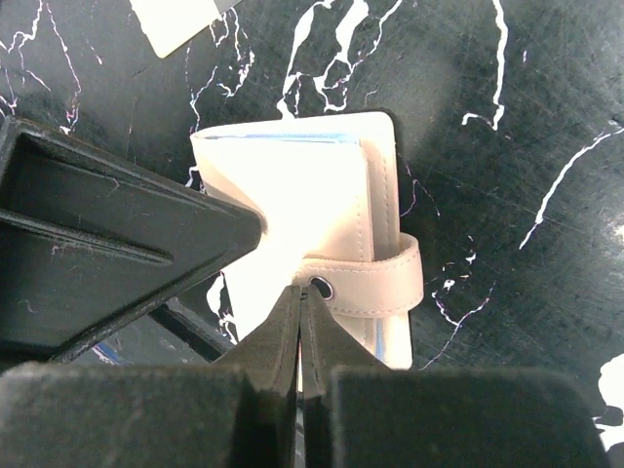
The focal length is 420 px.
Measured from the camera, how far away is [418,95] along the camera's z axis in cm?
12.9

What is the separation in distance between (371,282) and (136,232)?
7.5 centimetres

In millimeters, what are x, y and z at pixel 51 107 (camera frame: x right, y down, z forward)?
(-131, -63, 209)

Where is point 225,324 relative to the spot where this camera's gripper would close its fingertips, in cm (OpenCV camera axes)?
(-4.1, 2.6, 6.9)

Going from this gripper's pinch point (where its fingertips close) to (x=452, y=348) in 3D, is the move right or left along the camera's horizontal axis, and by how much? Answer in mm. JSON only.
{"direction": "right", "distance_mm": 58}

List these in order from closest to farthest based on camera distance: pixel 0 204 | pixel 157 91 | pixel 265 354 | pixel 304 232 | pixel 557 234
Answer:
pixel 265 354 < pixel 0 204 < pixel 557 234 < pixel 304 232 < pixel 157 91

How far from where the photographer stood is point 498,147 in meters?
0.125

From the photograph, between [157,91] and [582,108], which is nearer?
[582,108]

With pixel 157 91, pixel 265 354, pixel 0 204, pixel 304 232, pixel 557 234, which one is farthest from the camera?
pixel 157 91

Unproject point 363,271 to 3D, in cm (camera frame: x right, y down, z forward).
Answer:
(1.7, 1.2, 13.8)

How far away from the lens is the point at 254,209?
15.5 centimetres

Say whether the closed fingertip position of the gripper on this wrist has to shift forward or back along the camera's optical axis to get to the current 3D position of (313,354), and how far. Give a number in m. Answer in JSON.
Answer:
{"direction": "back", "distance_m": 0.065}

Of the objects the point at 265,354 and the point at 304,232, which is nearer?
the point at 265,354

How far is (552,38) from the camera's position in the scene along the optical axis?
0.109 meters

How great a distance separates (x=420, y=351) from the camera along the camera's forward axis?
6.66 inches

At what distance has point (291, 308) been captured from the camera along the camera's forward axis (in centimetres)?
11.7

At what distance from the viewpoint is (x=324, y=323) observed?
10.4 centimetres

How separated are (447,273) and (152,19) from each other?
0.145 metres

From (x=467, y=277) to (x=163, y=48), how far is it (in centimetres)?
14.3

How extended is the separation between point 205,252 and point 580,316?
12.3 centimetres

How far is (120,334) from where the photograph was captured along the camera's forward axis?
27.8 centimetres

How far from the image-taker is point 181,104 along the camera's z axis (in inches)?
6.75

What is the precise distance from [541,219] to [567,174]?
0.015 m

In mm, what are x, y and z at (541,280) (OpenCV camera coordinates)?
(74, 15, 136)

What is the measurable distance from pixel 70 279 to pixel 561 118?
0.142m

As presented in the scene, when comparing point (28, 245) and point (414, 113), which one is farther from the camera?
point (414, 113)

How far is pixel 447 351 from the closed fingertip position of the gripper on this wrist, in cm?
6.3
